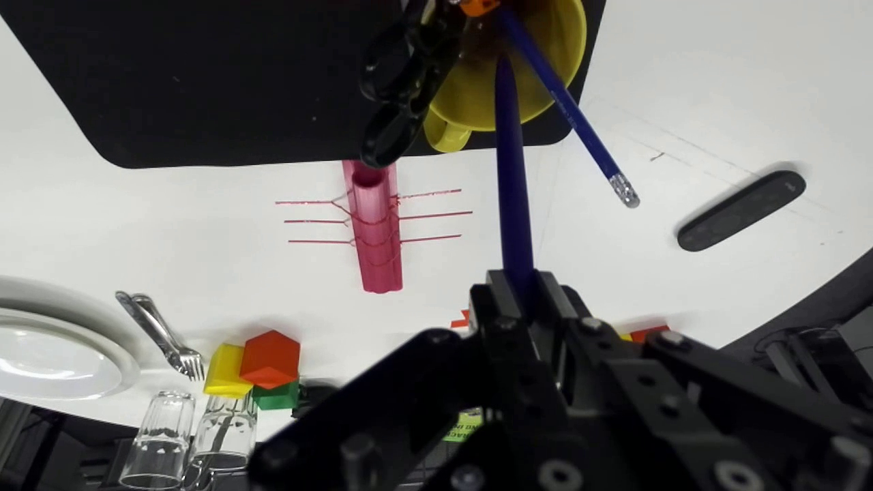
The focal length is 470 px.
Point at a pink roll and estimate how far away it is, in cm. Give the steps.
Position in the image: (375, 232)
Edge pixels: (351, 229), (399, 223)
Span in the image = sqrt((399 - 351)^2 + (229 - 223)^2) = 48 px
Real span: about 4.4 cm
Depth = focal length * real span / span in the image = 470 * 4.4 / 48 = 43.1 cm
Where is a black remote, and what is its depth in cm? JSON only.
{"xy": [743, 211], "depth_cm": 45.3}
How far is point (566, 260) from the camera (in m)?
0.510
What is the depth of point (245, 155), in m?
0.370
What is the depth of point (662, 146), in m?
0.395
